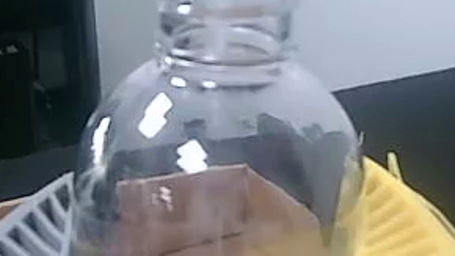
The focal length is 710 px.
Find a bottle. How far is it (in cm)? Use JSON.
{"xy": [218, 179], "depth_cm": 9.2}
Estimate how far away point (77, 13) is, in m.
1.786
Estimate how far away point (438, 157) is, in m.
0.519
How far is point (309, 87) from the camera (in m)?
0.102
